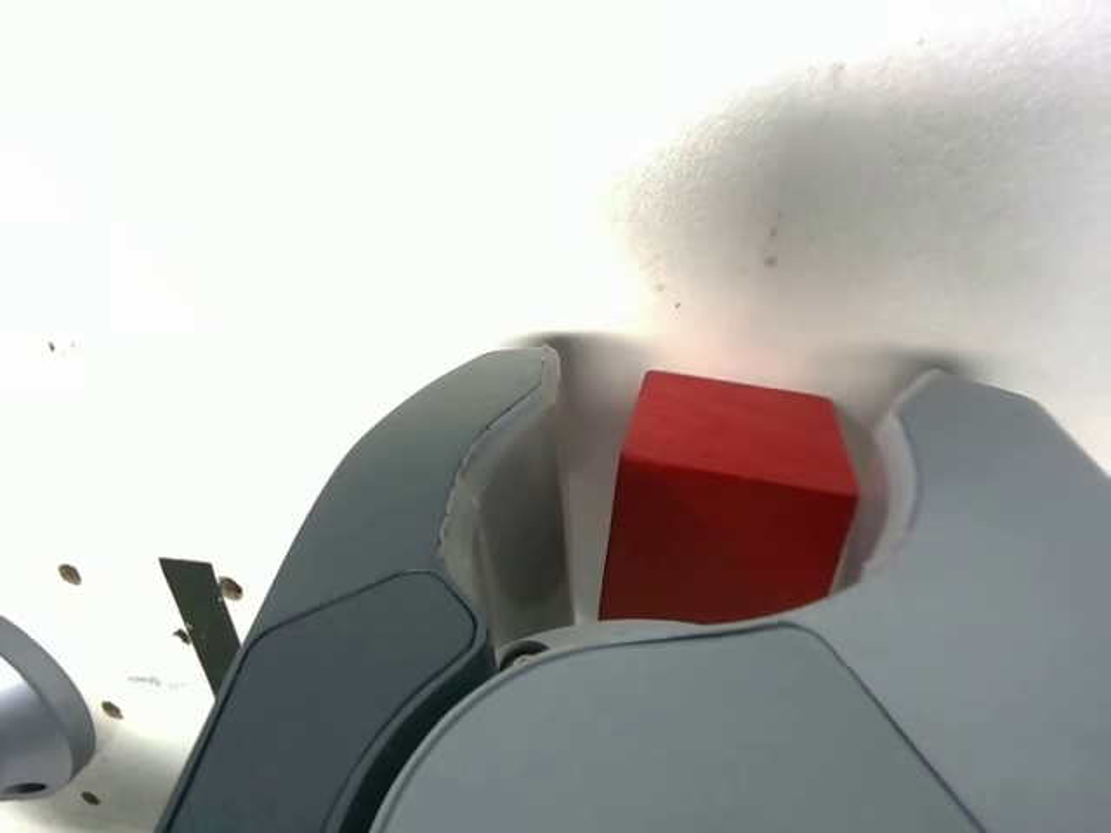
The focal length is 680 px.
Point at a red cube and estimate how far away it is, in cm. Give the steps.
Pixel: (735, 502)
Opposite edges: (617, 493), (849, 524)
Apparent size = √((849 - 617)² + (524 - 493)²) = 234 px
Real size ≈ 3.9 cm
Distance = focal length × real size / apparent size = 680 × 3.9 / 234 = 11.3 cm
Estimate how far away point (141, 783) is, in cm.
27.8
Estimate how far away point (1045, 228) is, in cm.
12.0
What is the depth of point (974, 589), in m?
0.06
